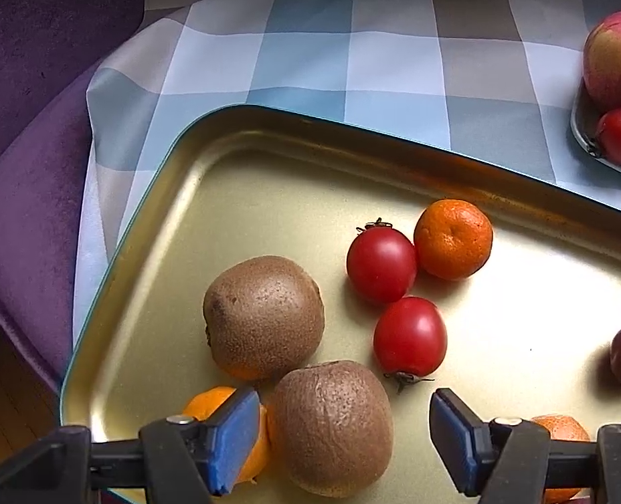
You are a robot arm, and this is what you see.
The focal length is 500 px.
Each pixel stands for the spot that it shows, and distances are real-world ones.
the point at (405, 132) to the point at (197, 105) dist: 5 inches
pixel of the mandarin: (454, 240)
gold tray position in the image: (272, 160)
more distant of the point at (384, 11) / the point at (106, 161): the point at (384, 11)
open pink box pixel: can't see any open pink box
